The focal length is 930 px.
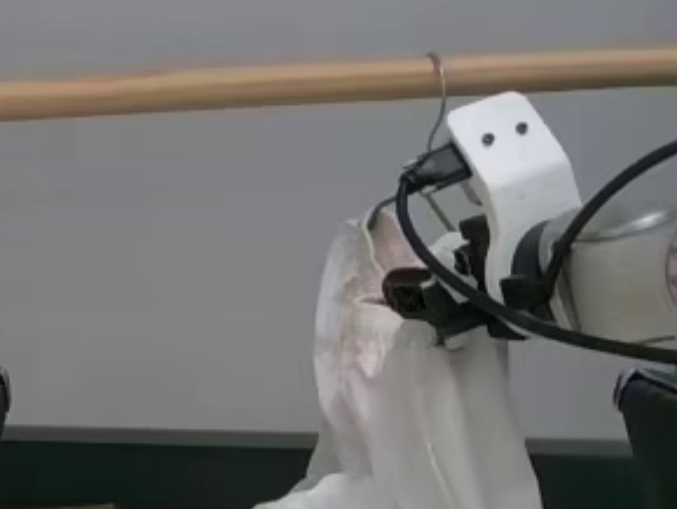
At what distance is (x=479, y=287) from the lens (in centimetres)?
47.0

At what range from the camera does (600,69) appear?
609mm

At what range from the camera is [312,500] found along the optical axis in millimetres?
596

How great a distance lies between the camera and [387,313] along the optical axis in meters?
0.544

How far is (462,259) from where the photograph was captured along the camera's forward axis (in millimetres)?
485

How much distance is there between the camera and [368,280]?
55.2 centimetres

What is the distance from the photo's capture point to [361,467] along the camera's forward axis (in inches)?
22.95

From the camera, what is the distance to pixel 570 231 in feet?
1.356

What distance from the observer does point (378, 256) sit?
538mm
